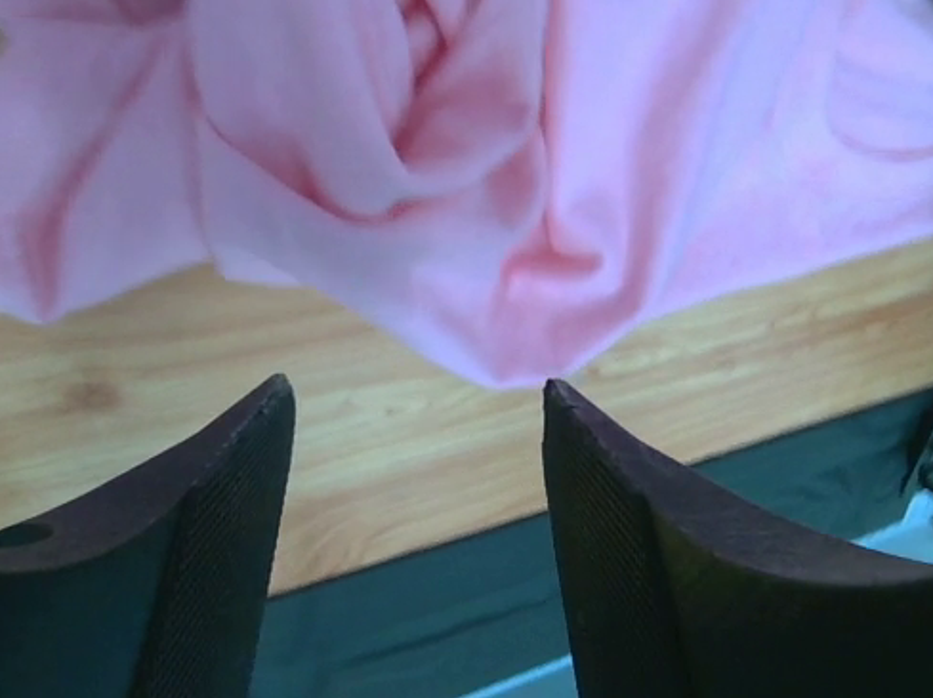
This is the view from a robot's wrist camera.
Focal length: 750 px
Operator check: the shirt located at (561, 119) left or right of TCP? My answer: right.
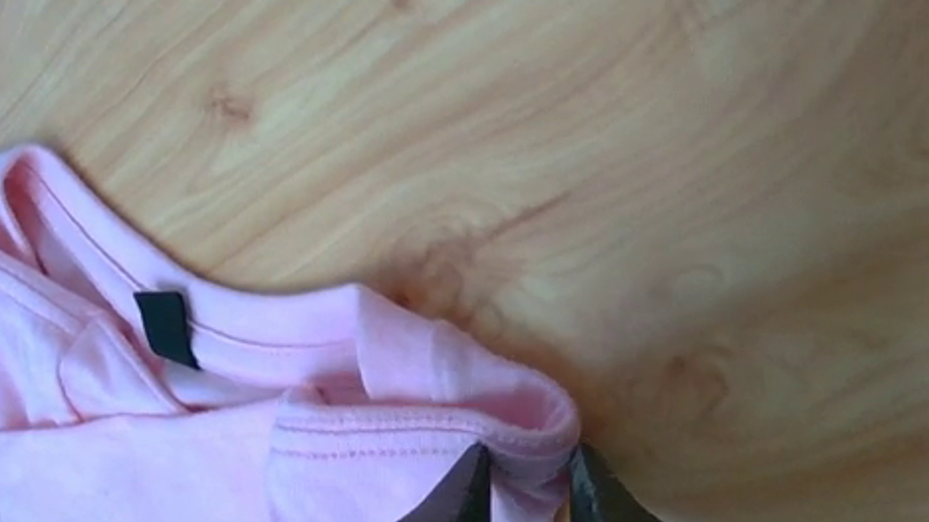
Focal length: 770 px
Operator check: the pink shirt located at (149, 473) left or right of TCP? My answer: left.
